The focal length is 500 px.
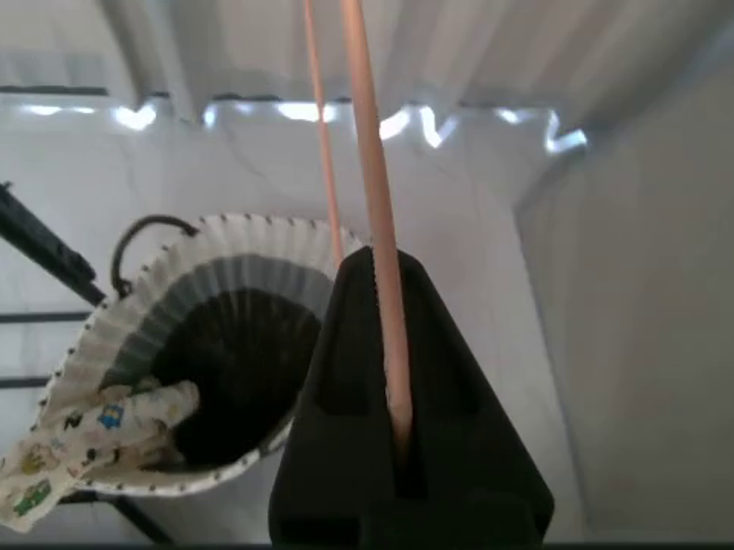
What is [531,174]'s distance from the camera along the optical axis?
1.422 m

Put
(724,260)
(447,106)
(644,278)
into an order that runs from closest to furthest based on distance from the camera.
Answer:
(724,260), (644,278), (447,106)

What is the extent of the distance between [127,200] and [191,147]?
0.708 ft

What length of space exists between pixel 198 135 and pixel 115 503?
89.4cm

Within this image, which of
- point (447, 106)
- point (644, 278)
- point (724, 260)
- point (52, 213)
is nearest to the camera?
point (724, 260)

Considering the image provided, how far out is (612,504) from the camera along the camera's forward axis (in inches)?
42.37

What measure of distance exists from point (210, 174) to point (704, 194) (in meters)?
1.057

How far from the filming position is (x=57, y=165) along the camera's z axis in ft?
3.889

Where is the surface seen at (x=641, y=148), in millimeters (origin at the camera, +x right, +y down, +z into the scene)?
(541, -250, 1009)

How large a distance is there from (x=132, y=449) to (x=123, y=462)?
27 millimetres

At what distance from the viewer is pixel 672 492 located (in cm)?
93.7

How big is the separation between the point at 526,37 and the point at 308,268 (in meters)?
0.779

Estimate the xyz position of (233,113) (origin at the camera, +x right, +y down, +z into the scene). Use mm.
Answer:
(-363, -436, 1314)

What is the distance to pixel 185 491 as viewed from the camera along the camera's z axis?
2.004 ft

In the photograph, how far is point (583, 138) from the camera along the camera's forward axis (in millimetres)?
1456

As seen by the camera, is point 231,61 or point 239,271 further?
point 231,61

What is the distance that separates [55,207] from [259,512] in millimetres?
860

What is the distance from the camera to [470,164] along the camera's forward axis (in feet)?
4.590

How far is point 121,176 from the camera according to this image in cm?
120.8

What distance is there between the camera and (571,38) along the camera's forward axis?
3.904 feet

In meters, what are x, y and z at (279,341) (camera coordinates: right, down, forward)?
(-0.198, 0.148, 1.096)

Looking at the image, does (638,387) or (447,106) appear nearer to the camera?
(638,387)

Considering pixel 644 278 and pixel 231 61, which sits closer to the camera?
pixel 644 278
